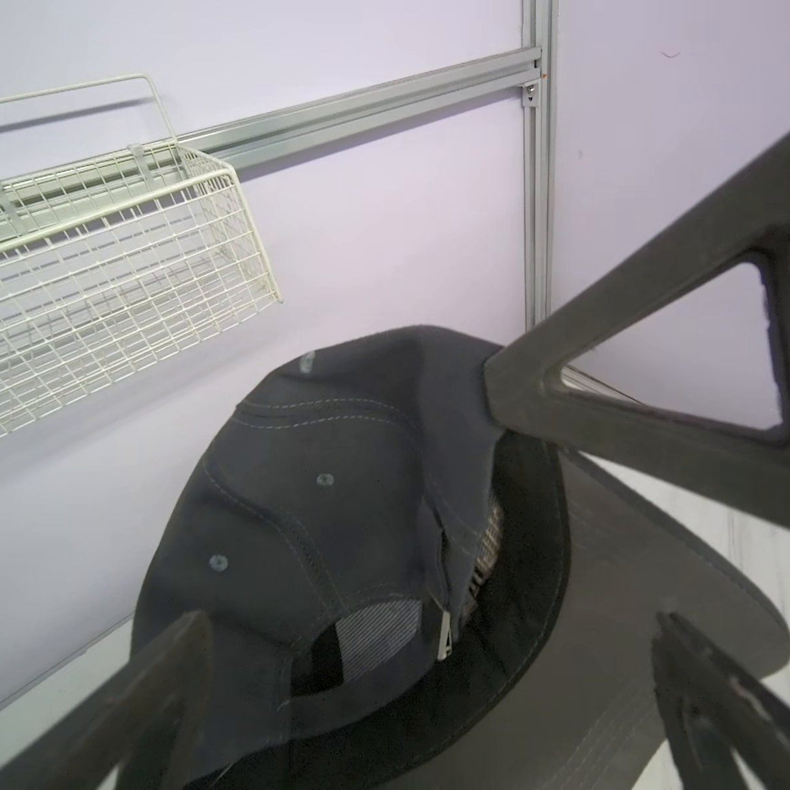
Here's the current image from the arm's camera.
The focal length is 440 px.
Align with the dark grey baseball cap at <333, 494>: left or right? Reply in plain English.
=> Looks like left.
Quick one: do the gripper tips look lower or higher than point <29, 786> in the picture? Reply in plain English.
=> The gripper tips are higher in the picture.
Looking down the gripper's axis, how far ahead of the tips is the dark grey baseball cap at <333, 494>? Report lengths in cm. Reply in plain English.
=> Something like 9.0 cm.
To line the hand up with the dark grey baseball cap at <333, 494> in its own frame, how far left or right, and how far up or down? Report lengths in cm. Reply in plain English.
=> It's 4.5 cm to the left and 3.6 cm down in the gripper's frame.
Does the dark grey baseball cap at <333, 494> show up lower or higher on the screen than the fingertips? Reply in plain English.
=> In the image, the dark grey baseball cap at <333, 494> appears higher than the fingertips.
